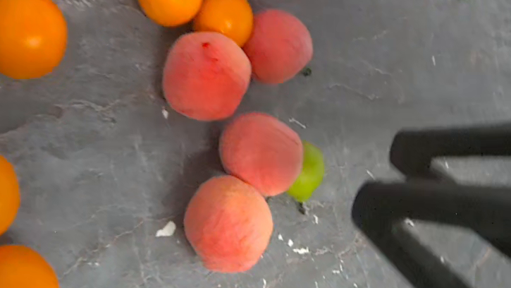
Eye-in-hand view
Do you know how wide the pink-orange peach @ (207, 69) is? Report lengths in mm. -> About 41 mm.
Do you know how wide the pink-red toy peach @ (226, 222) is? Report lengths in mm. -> About 40 mm.
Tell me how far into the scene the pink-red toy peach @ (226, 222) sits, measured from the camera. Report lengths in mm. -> About 212 mm.
